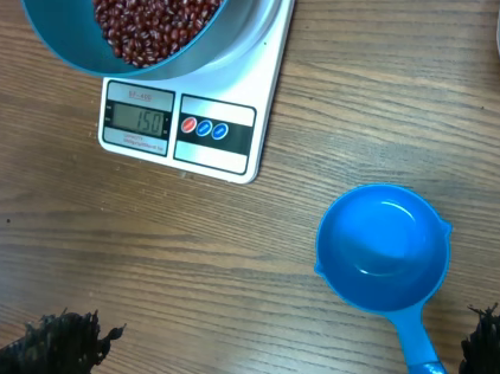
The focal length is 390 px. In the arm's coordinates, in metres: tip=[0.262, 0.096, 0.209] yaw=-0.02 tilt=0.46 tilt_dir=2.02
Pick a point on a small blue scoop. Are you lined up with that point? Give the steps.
Small blue scoop: pixel (383, 245)
Going straight down, the gripper lands at: (345, 237)
Error right in the picture ≈ 0.027 m
Error up in the picture ≈ -0.006 m
Picture right, in the arm's axes = (cos(yaw), sin(yaw)) = (cos(-0.02), sin(-0.02)) = (1.000, -0.020)
Picture up, in the arm's axes = (-sin(yaw), cos(yaw)) = (0.020, 1.000)
Move = error right × picture right + error up × picture up = 0.027 × (1.000, -0.020) + (-0.006) × (0.020, 1.000) = (0.027, -0.007) m
Goal = tip + move = (0.262, 0.096) + (0.027, -0.007) = (0.289, 0.089) m
Length of the move = √(0.027² + (-0.007)²) = 0.028 m
Lined up (within 0.02 m)? 0.028 ≥ 0.02, so no
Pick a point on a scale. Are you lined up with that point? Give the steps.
Scale: pixel (184, 123)
Going straight down, the gripper lands at: (345, 237)
Error right in the picture ≈ -0.137 m
Error up in the picture ≈ 0.089 m
Picture right, in the arm's axes = (cos(yaw), sin(yaw)) = (cos(-0.02), sin(-0.02)) = (1.000, -0.020)
Picture up, in the arm's axes = (-sin(yaw), cos(yaw)) = (0.020, 1.000)
Move = error right × picture right + error up × picture up = -0.137 × (1.000, -0.020) + 0.089 × (0.020, 1.000) = (-0.135, 0.092) m
Goal = tip + move = (0.262, 0.096) + (-0.135, 0.092) = (0.127, 0.188) m
Length of the move = √((-0.135)² + 0.092²) = 0.163 m
Lined up (within 0.02 m)? 0.163 ≥ 0.02, so no
